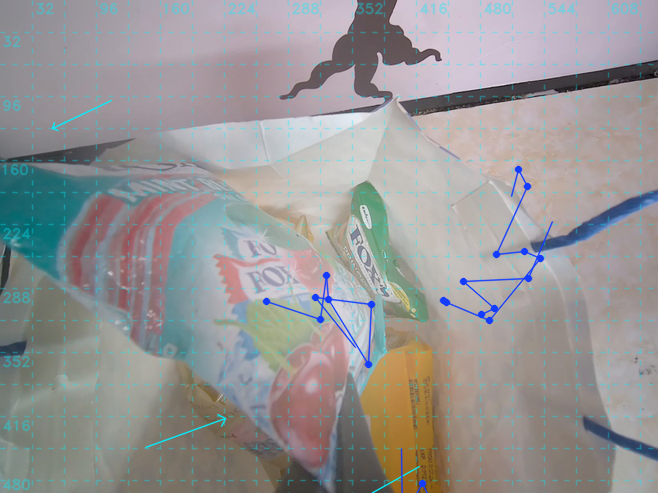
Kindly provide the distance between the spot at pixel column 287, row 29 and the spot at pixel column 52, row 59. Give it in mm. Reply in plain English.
The real-world distance between the spot at pixel column 287, row 29 and the spot at pixel column 52, row 59 is approximately 269 mm.

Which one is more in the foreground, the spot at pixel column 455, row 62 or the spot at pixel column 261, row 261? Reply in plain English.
Between the spot at pixel column 261, row 261 and the spot at pixel column 455, row 62, the nearer to the camera turns out to be the spot at pixel column 261, row 261.

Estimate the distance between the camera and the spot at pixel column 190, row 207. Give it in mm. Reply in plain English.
Along the camera's viewing axis, the spot at pixel column 190, row 207 is 90 mm out.

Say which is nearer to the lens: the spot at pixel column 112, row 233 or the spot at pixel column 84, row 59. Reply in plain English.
Between the spot at pixel column 84, row 59 and the spot at pixel column 112, row 233, the nearer to the camera turns out to be the spot at pixel column 112, row 233.

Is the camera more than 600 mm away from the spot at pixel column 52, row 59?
No.

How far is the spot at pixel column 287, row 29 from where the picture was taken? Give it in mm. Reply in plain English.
The z-distance from the camera to the spot at pixel column 287, row 29 is 329 mm.

